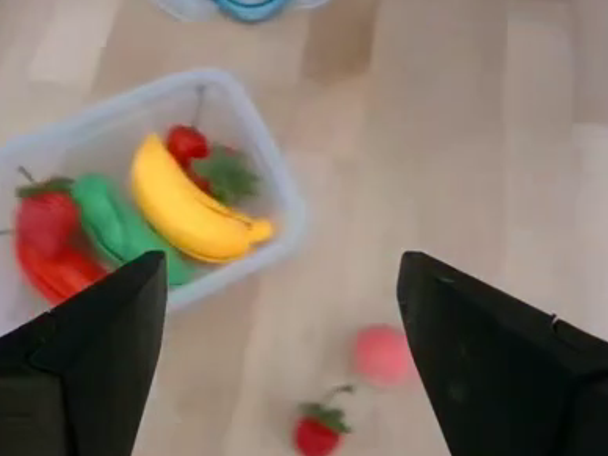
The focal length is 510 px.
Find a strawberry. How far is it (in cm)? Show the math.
Pixel: (320, 430)
Opposite edges: (300, 420), (346, 424)
Apparent span = √((346 - 300)² + (424 - 420)²) = 46 px
Actual span ≈ 2.4 cm
Depth = focal length · actual span / apparent span = 510 · 2.4 / 46 = 26.6 cm
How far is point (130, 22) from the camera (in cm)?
36.9
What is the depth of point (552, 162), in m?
0.327
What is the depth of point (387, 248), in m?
0.306
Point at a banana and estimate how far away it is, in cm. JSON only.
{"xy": [212, 232], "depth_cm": 27.7}
